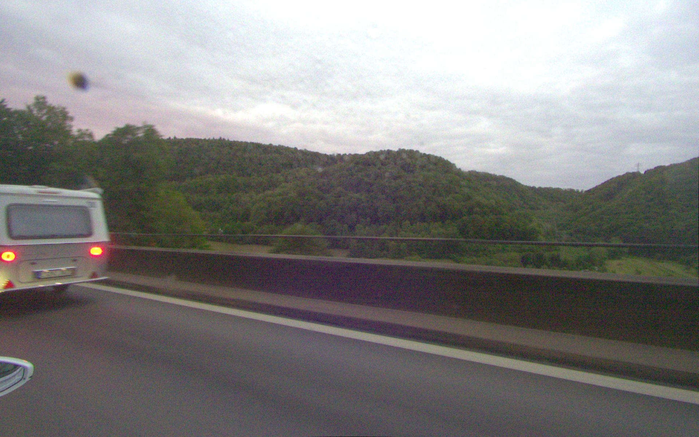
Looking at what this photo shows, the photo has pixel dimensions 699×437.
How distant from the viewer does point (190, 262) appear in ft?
27.8

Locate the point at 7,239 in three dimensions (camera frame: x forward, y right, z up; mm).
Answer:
(5392, -5167, -208)

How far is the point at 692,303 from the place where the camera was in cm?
386

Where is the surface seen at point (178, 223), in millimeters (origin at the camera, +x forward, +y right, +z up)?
(70863, -34006, 353)

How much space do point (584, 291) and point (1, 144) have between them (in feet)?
214

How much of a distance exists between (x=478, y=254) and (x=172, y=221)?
234 feet

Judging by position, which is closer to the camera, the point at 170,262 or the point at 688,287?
the point at 688,287

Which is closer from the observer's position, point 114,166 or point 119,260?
point 119,260

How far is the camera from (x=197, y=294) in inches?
289

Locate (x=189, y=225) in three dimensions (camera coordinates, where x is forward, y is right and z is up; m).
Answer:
(69.20, -31.12, -0.11)

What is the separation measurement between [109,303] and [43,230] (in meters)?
2.61

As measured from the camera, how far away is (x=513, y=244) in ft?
16.3

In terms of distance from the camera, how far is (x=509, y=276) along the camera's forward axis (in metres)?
4.80

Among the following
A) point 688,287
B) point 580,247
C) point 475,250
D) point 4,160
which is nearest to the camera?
point 688,287

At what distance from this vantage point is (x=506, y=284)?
15.8 feet

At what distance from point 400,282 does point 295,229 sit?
66.1 meters

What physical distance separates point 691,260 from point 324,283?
4949mm

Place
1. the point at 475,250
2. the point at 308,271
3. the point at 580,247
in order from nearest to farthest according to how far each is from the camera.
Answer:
the point at 580,247 < the point at 475,250 < the point at 308,271

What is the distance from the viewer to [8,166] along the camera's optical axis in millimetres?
50034

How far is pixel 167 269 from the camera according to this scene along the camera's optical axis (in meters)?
8.96

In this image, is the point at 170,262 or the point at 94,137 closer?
the point at 170,262

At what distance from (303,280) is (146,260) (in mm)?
5363

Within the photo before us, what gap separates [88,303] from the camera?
22.5ft
